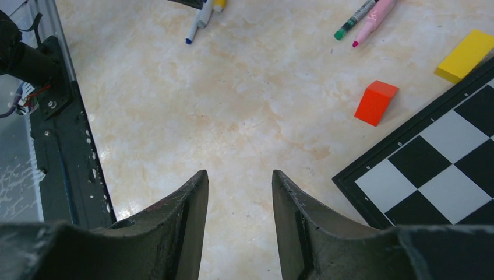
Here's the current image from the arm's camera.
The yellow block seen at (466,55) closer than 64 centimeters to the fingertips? Yep.
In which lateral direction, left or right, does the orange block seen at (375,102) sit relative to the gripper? Right, I think.
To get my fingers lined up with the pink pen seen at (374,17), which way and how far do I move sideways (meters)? 0.147 meters to the right.
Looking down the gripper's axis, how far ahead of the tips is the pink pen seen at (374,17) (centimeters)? Roughly 20.5 centimeters ahead of the tips.
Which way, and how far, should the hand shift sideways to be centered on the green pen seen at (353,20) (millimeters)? 130 millimeters to the right to line up with the green pen seen at (353,20).
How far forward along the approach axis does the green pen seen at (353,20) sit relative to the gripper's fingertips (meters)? 0.221 meters ahead.
